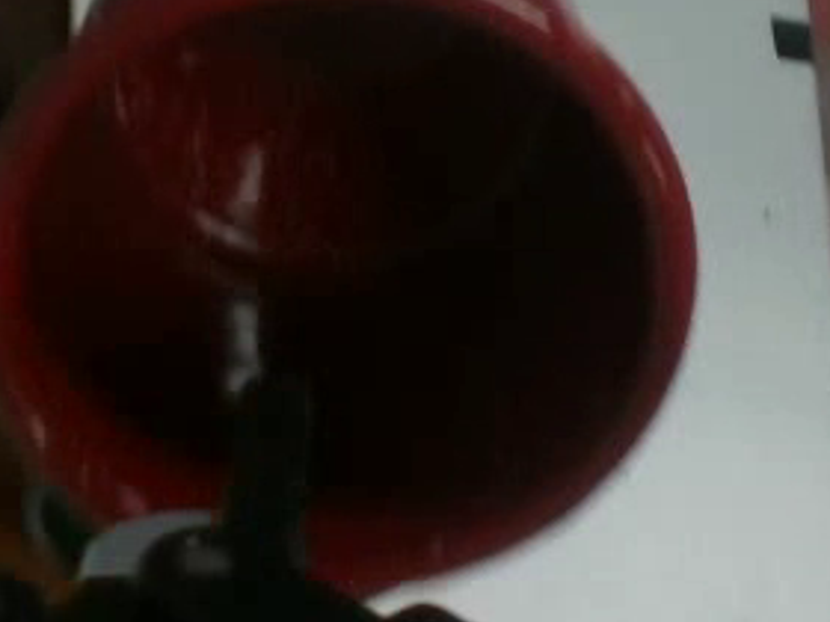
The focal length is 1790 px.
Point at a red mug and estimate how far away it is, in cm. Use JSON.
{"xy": [336, 152], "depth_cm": 32.0}
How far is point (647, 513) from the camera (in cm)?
50.1
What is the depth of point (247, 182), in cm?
31.8
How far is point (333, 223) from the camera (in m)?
0.322
